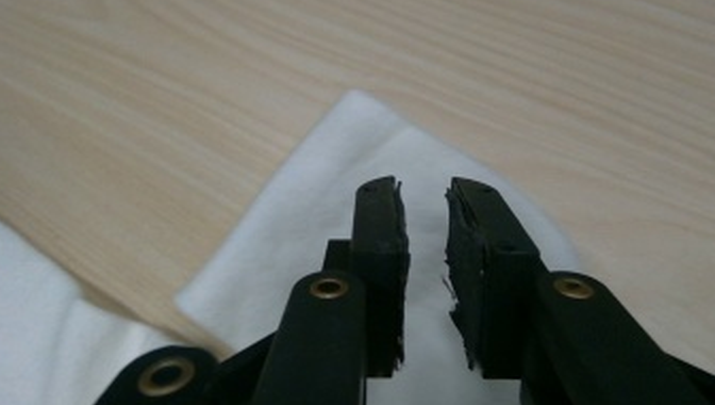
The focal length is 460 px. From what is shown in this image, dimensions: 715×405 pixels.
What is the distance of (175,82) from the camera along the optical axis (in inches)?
7.62

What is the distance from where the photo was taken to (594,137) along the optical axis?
0.164 meters

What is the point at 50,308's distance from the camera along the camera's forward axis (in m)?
0.149

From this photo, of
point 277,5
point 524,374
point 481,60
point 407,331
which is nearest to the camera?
point 524,374

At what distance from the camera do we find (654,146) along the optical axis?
16.0cm

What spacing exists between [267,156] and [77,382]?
0.293ft

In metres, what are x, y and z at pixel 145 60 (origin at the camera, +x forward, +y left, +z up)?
(0.201, 0.090, 0.061)

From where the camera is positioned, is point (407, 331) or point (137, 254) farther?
point (137, 254)

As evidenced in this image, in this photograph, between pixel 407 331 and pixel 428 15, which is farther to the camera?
pixel 428 15

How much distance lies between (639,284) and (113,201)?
0.178 metres

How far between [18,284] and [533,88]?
0.631ft

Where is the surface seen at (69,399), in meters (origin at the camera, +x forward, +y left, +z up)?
(0.134, 0.079, -0.054)

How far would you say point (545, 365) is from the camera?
6.5 cm

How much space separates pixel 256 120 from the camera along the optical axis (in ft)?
0.593

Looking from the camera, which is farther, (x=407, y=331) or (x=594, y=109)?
(x=594, y=109)

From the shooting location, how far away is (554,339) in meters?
0.060

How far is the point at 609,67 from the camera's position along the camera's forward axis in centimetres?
17.8

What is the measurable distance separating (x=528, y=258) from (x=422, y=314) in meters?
0.060

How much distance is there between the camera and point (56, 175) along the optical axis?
176 mm

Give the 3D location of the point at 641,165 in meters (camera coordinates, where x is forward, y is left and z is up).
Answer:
(0.157, -0.100, 0.013)

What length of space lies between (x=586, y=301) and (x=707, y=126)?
0.473 feet

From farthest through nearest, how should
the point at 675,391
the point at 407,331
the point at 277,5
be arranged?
the point at 277,5
the point at 407,331
the point at 675,391

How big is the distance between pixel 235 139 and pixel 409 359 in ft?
0.342
